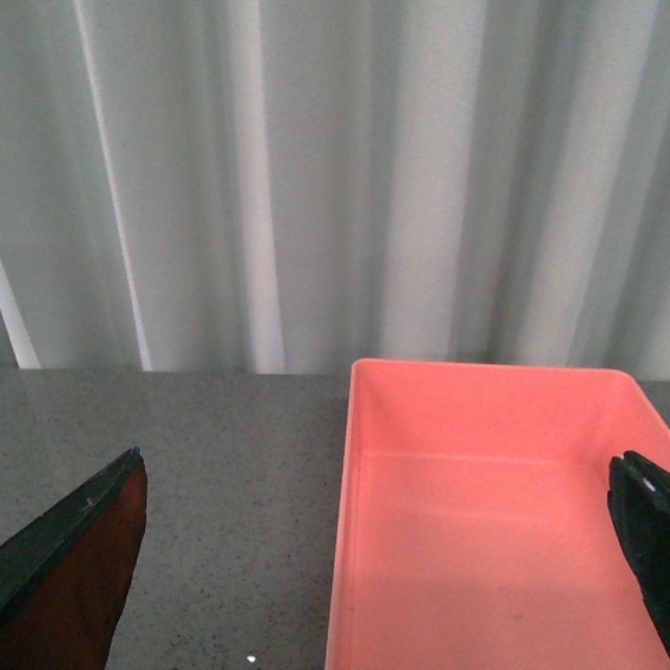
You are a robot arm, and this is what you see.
axial distance tip to the salmon-pink rectangular plastic bin seen at x=490, y=518: 26.3 centimetres
L/R of the salmon-pink rectangular plastic bin seen at x=490, y=518 w.r.t. gripper: Right
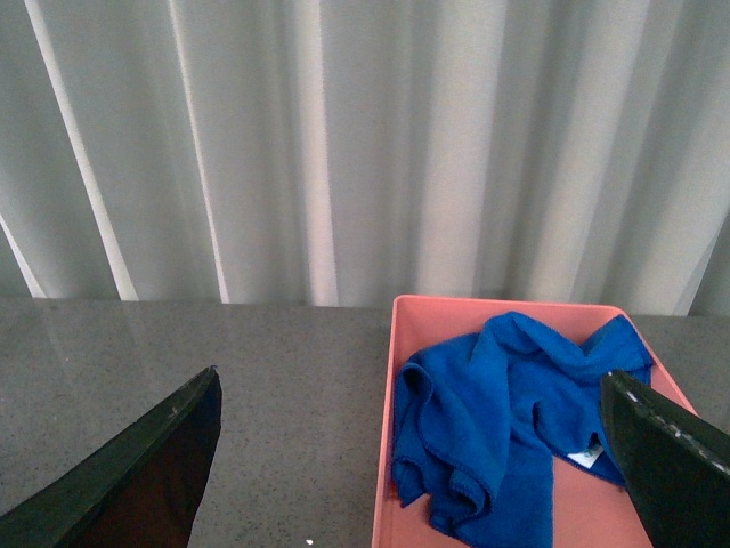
axial distance tip to the blue towel seen at x=508, y=400: 23.8 centimetres
L/R of the blue towel seen at x=508, y=400 w.r.t. gripper: Right
